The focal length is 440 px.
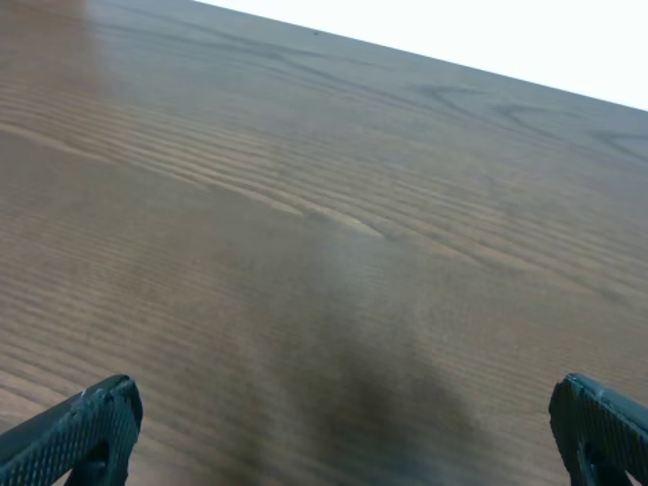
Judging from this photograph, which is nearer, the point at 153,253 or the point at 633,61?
the point at 153,253

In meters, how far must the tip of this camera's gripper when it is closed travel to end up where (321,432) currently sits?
0.140

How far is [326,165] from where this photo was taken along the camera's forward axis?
1.232 feet

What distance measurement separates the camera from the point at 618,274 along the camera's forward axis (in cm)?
31.9

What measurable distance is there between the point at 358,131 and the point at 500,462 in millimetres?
302

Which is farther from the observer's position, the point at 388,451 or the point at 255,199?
the point at 255,199

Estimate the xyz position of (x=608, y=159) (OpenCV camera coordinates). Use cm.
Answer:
(29.1, -8.5, 43.1)

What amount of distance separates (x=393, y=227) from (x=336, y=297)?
8.2cm

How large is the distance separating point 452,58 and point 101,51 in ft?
1.348

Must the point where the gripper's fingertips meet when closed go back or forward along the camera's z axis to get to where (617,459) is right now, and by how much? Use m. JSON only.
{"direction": "back", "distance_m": 0.022}

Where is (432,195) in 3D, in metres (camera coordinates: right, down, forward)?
(0.091, -0.040, 0.363)

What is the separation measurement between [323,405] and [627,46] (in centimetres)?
53.8

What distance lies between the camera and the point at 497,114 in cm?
47.4

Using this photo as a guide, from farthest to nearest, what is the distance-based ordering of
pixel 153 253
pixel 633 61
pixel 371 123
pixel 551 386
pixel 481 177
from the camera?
pixel 633 61 > pixel 371 123 > pixel 481 177 > pixel 153 253 > pixel 551 386

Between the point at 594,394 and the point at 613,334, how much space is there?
0.812 ft

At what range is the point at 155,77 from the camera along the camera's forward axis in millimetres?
449

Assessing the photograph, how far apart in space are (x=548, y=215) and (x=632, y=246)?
0.070m

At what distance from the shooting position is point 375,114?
1.457ft

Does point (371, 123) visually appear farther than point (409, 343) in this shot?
Yes

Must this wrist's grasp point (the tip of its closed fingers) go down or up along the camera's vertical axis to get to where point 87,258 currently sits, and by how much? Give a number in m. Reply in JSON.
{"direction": "up", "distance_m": 0.024}

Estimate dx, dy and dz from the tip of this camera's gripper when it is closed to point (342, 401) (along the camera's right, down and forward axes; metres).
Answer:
(0.005, 0.051, 0.138)

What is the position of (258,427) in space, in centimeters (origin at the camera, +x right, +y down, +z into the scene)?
(-3.2, 9.2, 22.1)

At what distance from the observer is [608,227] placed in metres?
0.356

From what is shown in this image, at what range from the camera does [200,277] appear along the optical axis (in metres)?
0.282

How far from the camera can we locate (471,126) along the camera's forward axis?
17.67 inches

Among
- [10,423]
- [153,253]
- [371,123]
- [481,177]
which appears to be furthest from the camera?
[371,123]

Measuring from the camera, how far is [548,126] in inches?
18.37
